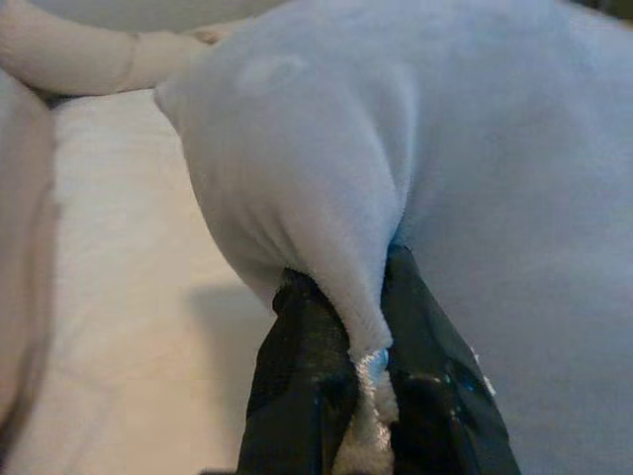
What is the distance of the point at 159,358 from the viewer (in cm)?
34.2

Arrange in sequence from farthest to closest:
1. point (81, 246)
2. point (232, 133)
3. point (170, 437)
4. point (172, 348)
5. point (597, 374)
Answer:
1. point (81, 246)
2. point (172, 348)
3. point (170, 437)
4. point (232, 133)
5. point (597, 374)

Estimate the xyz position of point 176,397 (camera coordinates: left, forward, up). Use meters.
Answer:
(0.111, 0.313, -0.122)

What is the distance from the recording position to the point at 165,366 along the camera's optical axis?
1.101 ft

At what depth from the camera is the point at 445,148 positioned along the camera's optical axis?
0.104 metres

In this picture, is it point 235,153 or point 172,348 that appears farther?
point 172,348

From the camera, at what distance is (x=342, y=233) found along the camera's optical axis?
2.67 inches

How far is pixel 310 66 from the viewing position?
10.2 centimetres

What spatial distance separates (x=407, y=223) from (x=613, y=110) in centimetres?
7.1

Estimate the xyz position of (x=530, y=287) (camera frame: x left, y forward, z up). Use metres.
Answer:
(-0.047, 0.092, -0.011)

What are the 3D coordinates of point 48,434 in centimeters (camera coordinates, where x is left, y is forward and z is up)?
(19.8, 29.6, -14.2)

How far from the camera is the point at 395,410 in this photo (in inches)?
2.37

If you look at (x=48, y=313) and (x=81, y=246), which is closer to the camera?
(x=48, y=313)

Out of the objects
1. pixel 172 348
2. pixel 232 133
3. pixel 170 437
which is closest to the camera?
pixel 232 133

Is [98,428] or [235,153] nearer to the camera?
[235,153]

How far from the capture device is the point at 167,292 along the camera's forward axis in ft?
1.336

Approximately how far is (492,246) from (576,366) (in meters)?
0.031

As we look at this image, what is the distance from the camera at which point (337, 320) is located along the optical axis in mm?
65

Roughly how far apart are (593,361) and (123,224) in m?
0.531

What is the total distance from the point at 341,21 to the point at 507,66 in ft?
0.163

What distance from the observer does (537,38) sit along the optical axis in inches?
4.69

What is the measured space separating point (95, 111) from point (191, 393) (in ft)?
2.547

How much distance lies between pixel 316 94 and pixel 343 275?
4.9 centimetres
